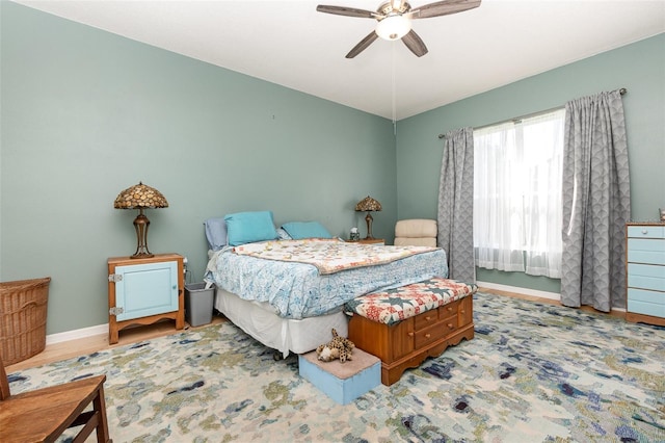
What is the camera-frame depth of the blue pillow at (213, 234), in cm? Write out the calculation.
Edges: (215, 217), (215, 250)
True size parallel to the image plane ≈ 36.6 cm
Apparent size = 250 − 217 = 33 px
Focal length ≈ 300 px
Distance from the camera = focal length × true size / apparent size = 300 × 36.6 / 33 = 332.7 cm
